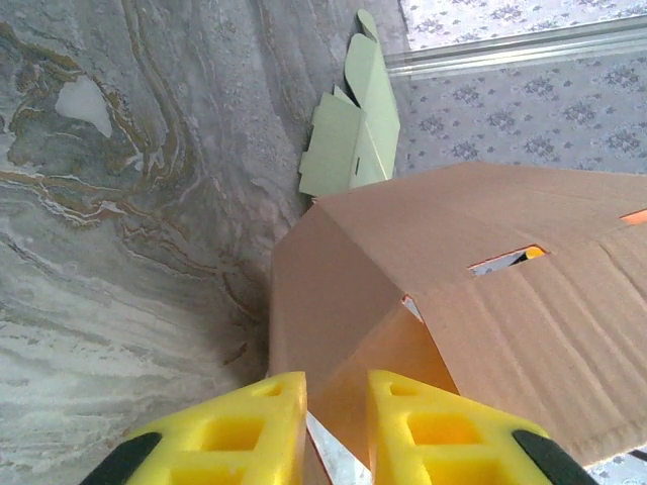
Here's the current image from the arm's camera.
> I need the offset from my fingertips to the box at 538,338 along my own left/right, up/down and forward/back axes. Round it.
right 0.06 meters, then up 0.00 meters, then forward 0.02 meters
